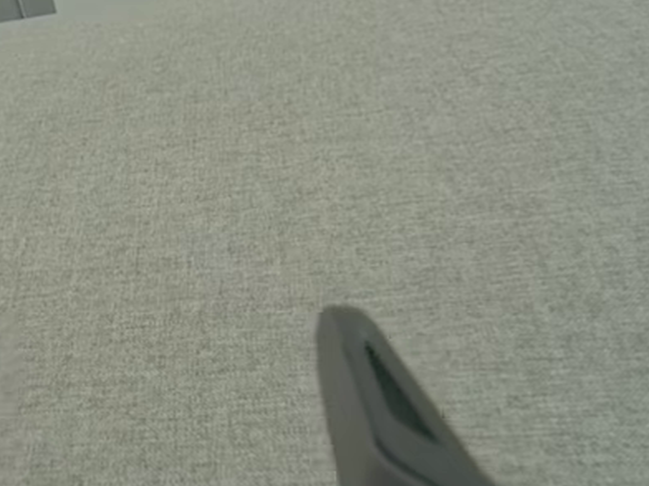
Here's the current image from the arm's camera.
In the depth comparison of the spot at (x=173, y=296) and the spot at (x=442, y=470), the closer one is the spot at (x=442, y=470).
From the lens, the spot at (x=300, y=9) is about 37.8 cm away.
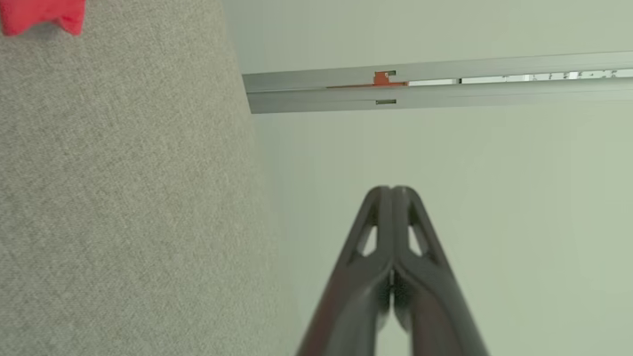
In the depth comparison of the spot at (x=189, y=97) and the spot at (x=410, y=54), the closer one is the spot at (x=189, y=97).
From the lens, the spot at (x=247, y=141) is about 41.9 cm away.
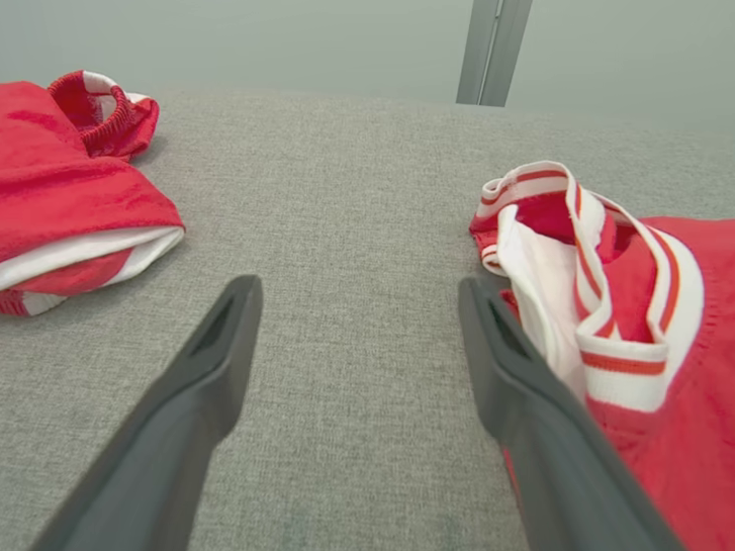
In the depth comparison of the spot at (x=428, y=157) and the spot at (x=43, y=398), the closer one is the spot at (x=43, y=398).
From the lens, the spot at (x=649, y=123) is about 40.4 cm away.
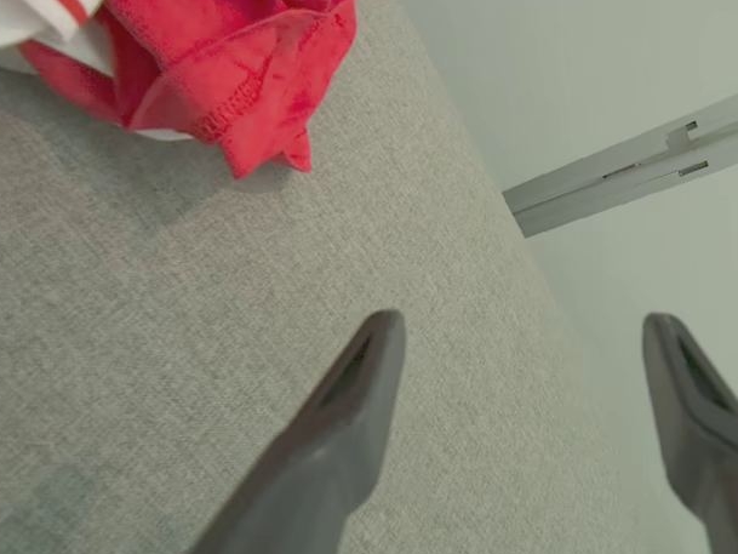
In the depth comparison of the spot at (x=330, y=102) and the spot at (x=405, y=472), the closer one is the spot at (x=405, y=472).
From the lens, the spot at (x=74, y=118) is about 17.6 cm away.
